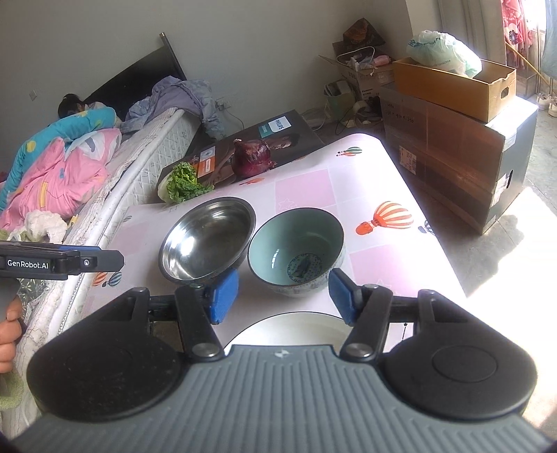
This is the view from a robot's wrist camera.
The difference in camera distance, point (242, 41) minus point (315, 147), is 81.1 cm.
From where the picture was taken, point (121, 74) is about 143.8 cm away.
Of point (282, 326) and point (370, 12), the more remote from the camera is point (370, 12).
The estimated distance from point (242, 41) to point (295, 335) is 176.7 cm.
As the crow flies, point (290, 48) to point (121, 74) is 123.4 cm.
